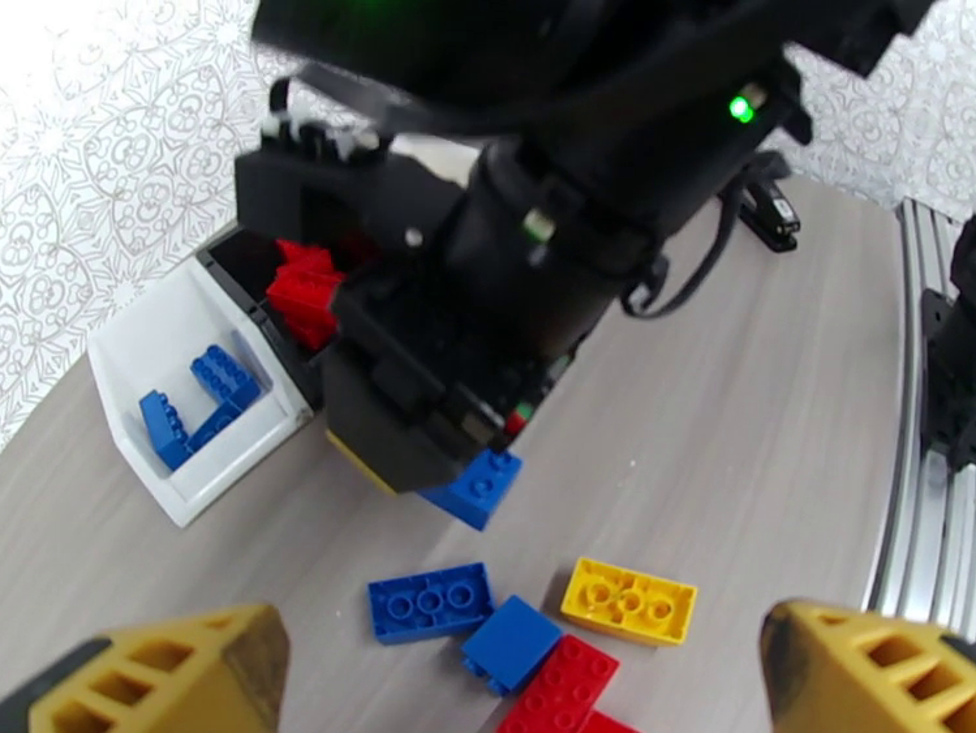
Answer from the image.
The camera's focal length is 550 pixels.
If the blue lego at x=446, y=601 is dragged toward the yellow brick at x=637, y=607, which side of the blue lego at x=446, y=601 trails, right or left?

left

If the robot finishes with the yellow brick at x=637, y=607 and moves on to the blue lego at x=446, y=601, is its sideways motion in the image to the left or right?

left

